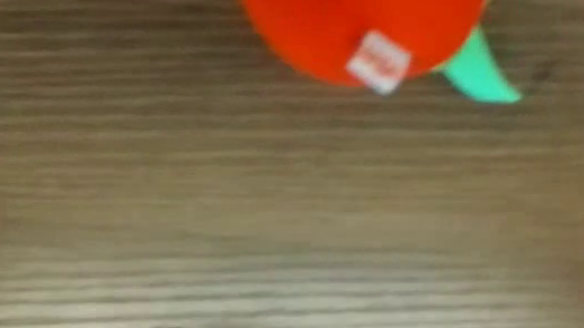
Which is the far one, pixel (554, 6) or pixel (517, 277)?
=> pixel (517, 277)
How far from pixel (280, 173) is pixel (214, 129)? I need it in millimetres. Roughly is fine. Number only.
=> 21
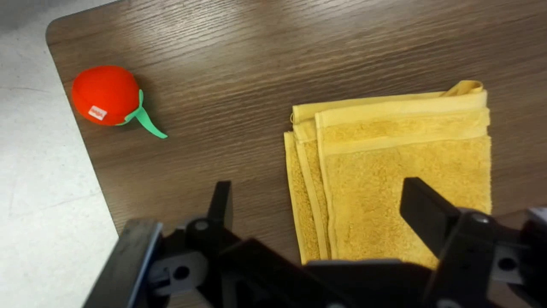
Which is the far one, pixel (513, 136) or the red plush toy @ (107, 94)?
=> pixel (513, 136)
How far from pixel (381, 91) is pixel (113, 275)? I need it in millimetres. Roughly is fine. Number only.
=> 257
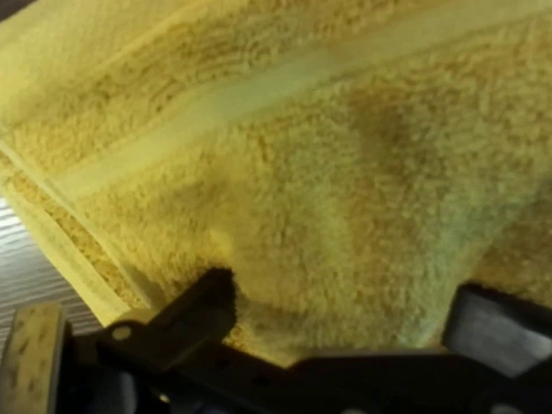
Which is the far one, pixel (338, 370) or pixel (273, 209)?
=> pixel (273, 209)
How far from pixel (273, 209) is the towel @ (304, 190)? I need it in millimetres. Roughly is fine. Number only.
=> 11
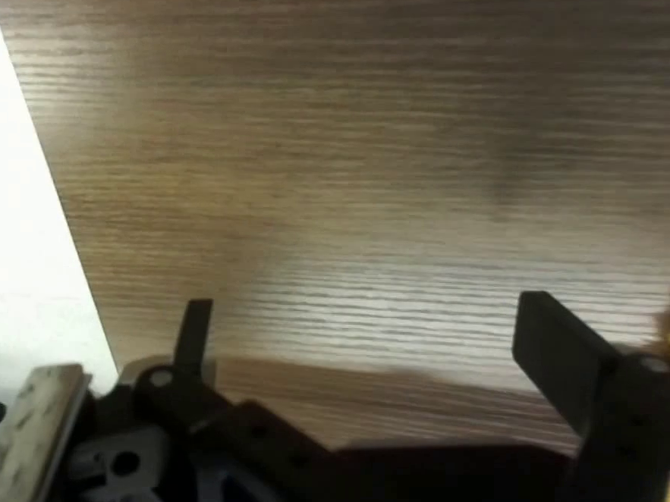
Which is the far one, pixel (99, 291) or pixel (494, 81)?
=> pixel (99, 291)
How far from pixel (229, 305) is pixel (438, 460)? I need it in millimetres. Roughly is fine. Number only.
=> 140
